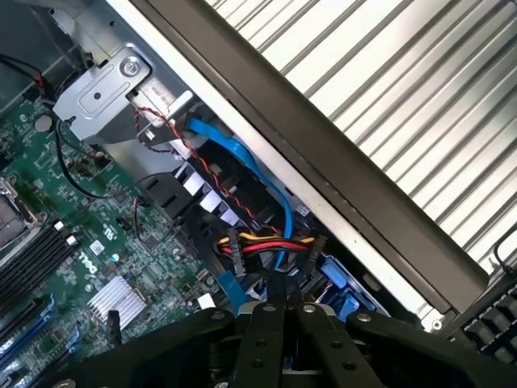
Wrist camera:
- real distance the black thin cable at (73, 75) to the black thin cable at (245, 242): 12.9 inches
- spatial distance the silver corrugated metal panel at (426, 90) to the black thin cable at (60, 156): 16.3 inches
